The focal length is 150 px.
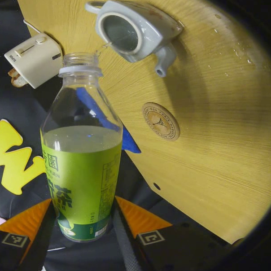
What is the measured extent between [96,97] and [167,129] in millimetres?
274

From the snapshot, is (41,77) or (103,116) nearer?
(103,116)

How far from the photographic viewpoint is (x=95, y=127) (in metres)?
0.083

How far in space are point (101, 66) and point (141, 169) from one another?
0.590 metres

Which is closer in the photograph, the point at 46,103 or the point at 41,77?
the point at 41,77

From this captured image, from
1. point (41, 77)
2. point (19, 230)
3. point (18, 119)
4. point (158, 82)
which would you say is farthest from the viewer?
point (18, 119)

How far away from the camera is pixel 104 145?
0.084 metres

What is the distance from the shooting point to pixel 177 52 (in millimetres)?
160

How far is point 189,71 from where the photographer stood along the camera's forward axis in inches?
6.90

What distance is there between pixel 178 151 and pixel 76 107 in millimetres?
344

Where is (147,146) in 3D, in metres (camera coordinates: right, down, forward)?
(0.045, 0.044, 0.520)

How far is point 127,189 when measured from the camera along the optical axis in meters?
0.751

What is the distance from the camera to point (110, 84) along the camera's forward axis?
37.0 centimetres

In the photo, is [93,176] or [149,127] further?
[149,127]

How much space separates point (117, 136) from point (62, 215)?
3.45 inches

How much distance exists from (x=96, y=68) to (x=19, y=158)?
600mm

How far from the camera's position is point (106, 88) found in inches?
15.94

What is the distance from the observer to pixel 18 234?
0.046 metres

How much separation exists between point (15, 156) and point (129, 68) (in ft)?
1.884

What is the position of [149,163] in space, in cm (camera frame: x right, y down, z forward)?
(6.8, 13.9, 62.1)

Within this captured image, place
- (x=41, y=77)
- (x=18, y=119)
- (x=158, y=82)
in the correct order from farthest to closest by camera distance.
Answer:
1. (x=18, y=119)
2. (x=41, y=77)
3. (x=158, y=82)

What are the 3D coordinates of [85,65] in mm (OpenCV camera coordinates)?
(-29, -54, 81)

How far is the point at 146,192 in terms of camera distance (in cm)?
82.7
